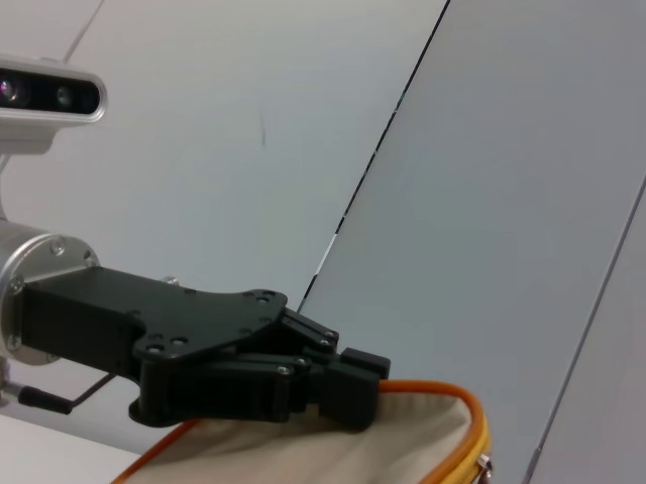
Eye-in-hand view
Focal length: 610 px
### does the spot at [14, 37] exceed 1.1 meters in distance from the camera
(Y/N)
N

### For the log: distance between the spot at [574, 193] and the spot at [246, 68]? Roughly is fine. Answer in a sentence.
As the crow flies, the spot at [574, 193] to the spot at [246, 68] is 43 centimeters.

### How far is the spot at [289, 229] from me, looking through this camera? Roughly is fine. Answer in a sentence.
From where the picture was taken, the spot at [289, 229] is about 85 centimeters away.

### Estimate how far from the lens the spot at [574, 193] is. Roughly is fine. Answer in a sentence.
The estimated depth of the spot at [574, 193] from the camera is 61 centimeters.

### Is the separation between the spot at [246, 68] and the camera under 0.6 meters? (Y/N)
N

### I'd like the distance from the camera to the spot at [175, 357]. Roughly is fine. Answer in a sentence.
The camera is separated from the spot at [175, 357] by 19 centimeters.

